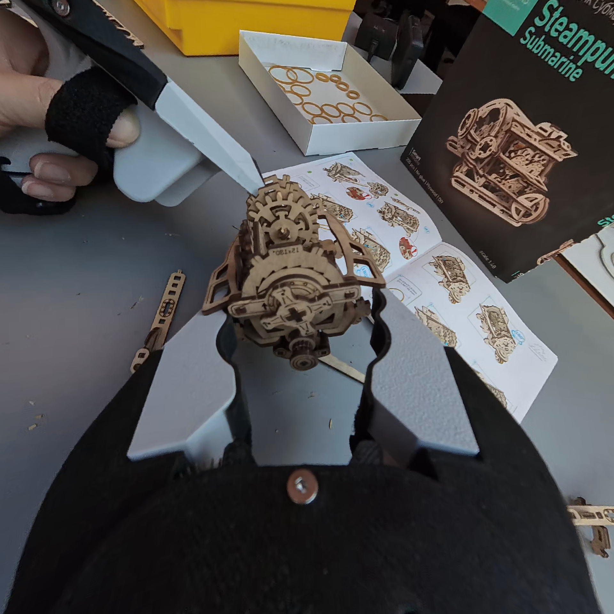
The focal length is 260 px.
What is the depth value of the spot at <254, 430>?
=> 0.153 m
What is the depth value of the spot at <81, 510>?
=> 0.050 m
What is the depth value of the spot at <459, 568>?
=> 0.041 m
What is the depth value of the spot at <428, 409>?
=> 0.069 m
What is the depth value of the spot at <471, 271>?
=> 0.254 m
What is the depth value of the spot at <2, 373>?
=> 0.135 m
